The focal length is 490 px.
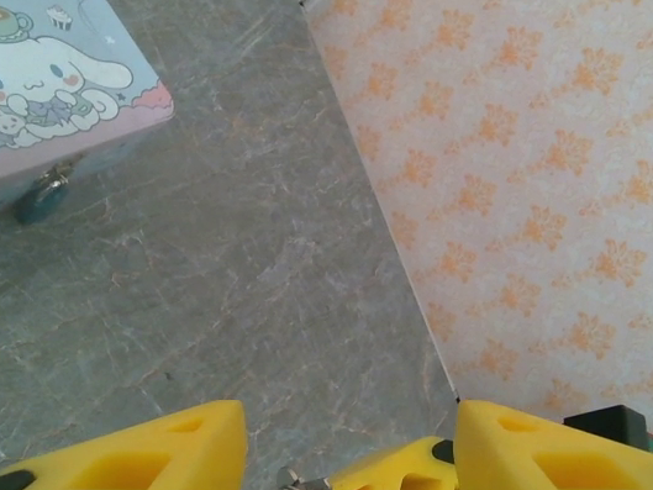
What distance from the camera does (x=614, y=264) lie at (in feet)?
1.801

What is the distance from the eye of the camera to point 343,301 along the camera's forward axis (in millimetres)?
510

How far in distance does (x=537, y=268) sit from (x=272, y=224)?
34.7 cm

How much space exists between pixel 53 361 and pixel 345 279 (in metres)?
0.298

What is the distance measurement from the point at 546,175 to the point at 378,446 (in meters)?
0.374

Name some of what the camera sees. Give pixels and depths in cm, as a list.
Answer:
- padlock (43, 199): 29.2 cm
- key (304, 489): 12.6 cm

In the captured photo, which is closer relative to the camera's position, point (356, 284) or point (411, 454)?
point (411, 454)

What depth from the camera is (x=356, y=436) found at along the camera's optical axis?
1.473 feet

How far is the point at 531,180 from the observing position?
0.595 metres

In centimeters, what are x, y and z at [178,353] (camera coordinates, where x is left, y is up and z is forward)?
(10.6, -7.8, 35.2)

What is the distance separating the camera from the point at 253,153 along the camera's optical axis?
0.491 meters

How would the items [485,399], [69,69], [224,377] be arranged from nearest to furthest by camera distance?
[69,69], [224,377], [485,399]

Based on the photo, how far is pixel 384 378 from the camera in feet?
1.679

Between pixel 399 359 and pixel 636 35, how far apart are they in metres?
0.440

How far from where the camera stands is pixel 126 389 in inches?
12.44

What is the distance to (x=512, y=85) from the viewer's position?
59.7 centimetres

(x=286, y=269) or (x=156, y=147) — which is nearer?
(x=156, y=147)

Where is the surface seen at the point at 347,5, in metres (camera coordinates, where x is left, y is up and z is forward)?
(-0.032, 0.364, 0.732)
